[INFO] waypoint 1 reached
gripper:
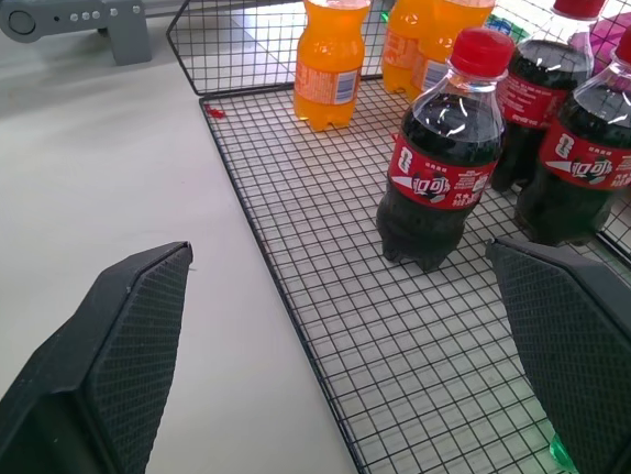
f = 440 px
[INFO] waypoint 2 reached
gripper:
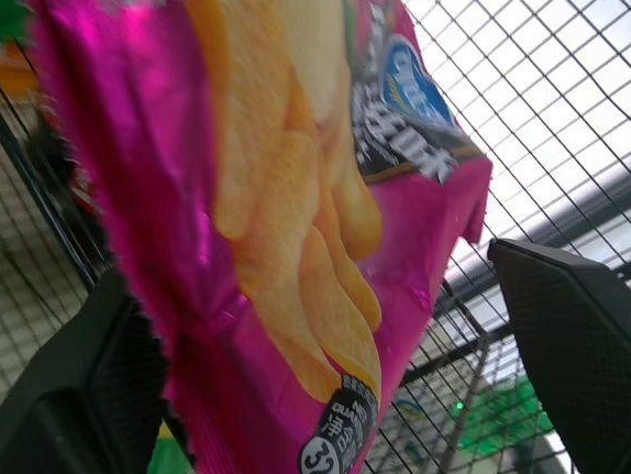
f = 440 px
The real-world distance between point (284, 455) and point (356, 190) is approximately 6.5 cm.
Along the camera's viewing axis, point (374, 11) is 15.3 cm out.
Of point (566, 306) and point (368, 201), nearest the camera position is point (566, 306).
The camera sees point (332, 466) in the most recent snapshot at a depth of 7.6 cm.
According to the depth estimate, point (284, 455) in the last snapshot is 6.9 cm from the camera.
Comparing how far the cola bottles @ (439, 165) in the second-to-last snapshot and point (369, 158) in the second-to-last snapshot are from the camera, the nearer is the cola bottles @ (439, 165) in the second-to-last snapshot.
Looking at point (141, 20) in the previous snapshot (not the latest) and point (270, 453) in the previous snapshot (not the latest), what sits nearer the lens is point (270, 453) in the previous snapshot (not the latest).
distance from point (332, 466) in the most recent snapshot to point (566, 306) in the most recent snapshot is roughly 4.9 cm
